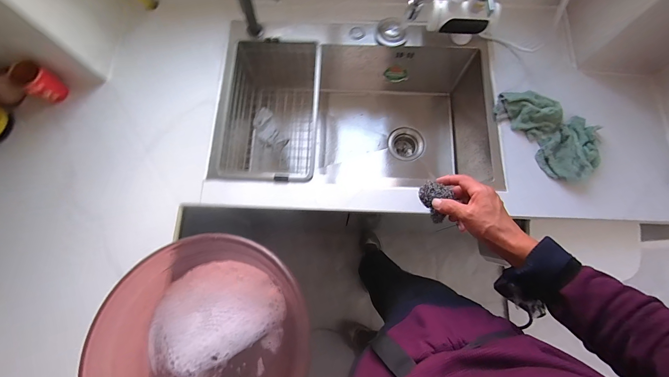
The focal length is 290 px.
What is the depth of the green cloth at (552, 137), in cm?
67.9
